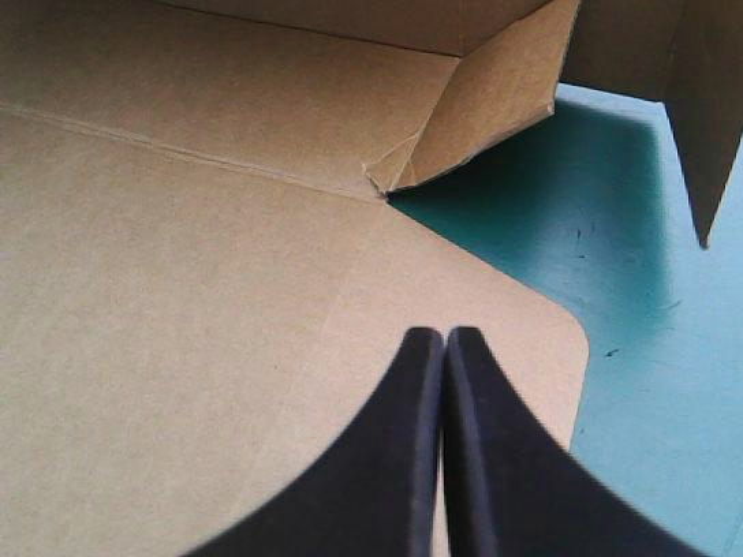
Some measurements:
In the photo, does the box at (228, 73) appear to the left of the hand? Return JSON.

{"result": true}

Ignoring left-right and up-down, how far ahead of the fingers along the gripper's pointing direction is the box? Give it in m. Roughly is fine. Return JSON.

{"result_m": 0.24}

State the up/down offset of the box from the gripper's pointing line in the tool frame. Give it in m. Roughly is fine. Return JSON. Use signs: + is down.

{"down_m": -0.01}

